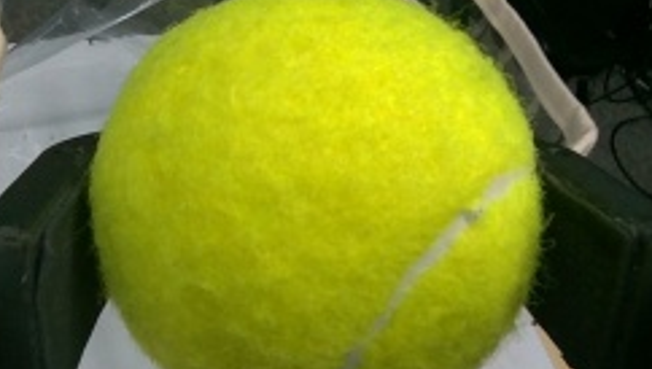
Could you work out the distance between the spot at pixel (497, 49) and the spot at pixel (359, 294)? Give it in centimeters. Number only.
24.0
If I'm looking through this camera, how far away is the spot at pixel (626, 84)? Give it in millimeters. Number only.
1700
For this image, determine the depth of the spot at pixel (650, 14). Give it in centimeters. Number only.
160.7
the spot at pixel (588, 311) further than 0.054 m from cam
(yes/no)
yes
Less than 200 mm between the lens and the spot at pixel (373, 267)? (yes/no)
yes
